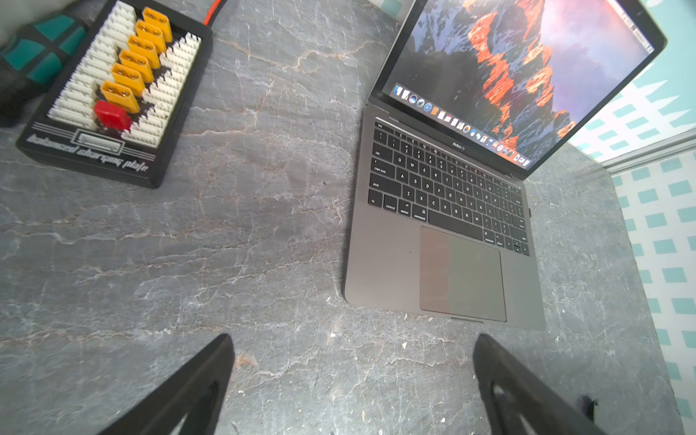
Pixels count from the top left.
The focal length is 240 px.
Relative to the gripper, the connector board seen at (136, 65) is on the left.
Right now, the laptop is 326 mm from the gripper tips.
Measured along the approach axis, the fingertips are short of the connector board by 137 mm.
The up/down offset of the connector board from the tool axis, in the gripper frame, is 97 mm up.
